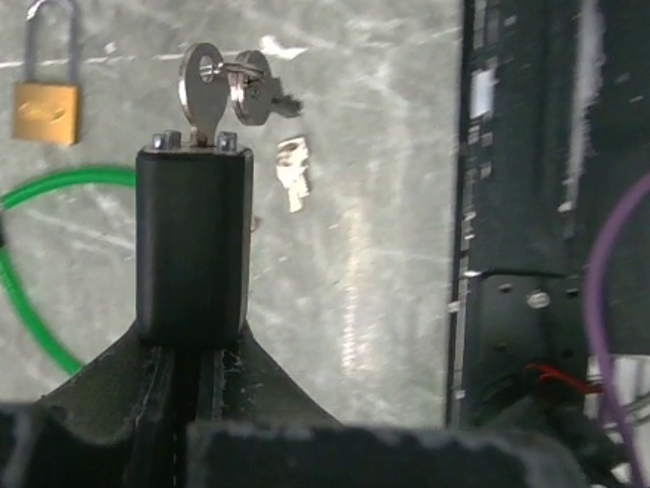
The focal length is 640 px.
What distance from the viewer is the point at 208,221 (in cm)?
9.5

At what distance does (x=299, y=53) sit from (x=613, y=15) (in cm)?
19.5

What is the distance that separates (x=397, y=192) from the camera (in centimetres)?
45.3

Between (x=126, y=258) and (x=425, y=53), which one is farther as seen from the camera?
(x=126, y=258)

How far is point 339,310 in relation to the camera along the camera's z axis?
47.3 centimetres

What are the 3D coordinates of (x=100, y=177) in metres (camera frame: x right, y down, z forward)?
(-0.176, -0.052, 0.479)

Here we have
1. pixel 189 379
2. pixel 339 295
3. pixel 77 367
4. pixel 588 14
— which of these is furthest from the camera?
pixel 77 367

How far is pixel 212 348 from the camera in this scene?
99 millimetres

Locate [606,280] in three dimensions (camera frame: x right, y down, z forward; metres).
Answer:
(0.177, 0.023, 0.437)

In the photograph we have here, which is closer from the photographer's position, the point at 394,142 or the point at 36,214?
the point at 394,142

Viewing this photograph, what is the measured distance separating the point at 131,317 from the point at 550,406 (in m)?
0.31

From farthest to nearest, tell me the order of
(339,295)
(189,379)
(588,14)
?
(339,295) → (588,14) → (189,379)

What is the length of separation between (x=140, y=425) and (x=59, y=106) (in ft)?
1.50

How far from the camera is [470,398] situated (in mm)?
460

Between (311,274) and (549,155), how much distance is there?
0.18 m

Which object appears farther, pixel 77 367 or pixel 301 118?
pixel 77 367

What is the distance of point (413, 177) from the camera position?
450 millimetres

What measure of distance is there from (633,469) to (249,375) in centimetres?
42.3

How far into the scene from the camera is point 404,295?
0.46m

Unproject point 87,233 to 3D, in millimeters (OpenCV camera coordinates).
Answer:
(-193, -8, 496)

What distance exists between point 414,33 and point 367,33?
3.1 centimetres

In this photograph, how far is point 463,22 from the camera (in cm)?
42.8

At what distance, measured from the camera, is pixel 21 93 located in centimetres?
47.1
